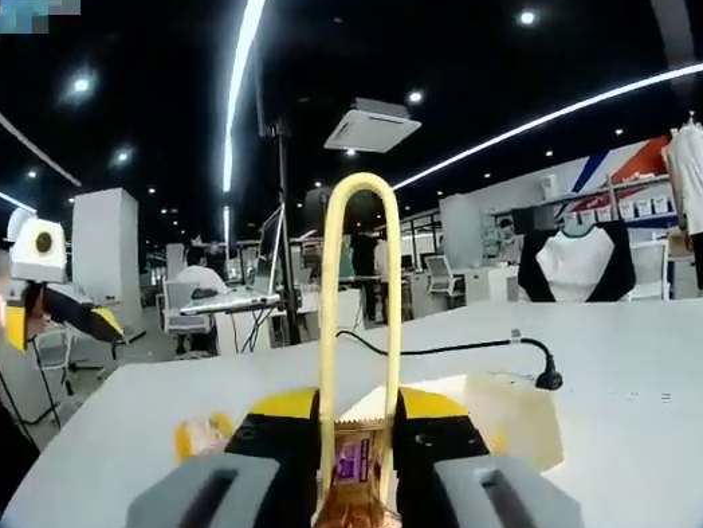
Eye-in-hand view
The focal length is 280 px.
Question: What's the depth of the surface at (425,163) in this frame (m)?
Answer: ~4.552 meters

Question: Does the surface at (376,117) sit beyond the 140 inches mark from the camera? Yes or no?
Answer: no

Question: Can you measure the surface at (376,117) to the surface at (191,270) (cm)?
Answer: ~254.3 centimeters

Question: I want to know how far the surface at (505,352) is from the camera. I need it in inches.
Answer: ~16.7 inches

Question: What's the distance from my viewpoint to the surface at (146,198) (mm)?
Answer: ~4351 millimeters

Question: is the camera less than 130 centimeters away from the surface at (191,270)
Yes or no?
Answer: no

